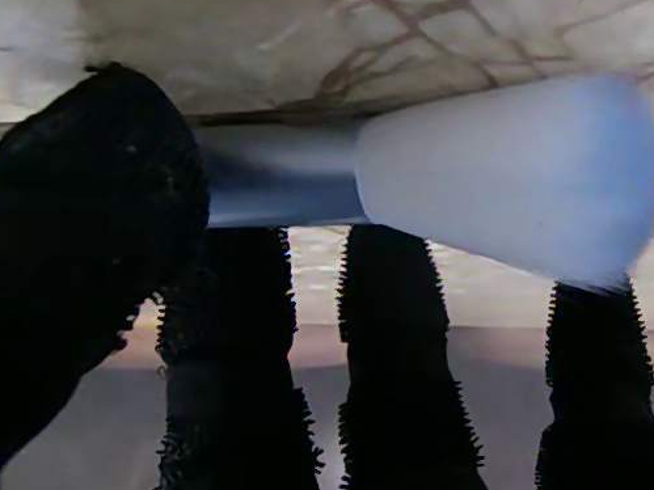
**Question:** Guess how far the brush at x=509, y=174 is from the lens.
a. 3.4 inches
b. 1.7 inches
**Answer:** a.

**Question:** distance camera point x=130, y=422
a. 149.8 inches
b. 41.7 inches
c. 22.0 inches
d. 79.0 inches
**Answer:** c.

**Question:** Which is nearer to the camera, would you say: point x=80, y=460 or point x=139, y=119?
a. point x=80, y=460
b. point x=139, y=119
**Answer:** b.

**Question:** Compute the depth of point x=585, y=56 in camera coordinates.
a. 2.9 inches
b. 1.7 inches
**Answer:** a.

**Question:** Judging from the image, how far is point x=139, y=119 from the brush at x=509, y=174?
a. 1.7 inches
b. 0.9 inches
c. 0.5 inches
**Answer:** a.

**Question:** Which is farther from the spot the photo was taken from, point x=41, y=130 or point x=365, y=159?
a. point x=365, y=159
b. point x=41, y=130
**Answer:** a.

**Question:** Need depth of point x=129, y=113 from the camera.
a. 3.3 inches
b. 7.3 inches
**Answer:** a.

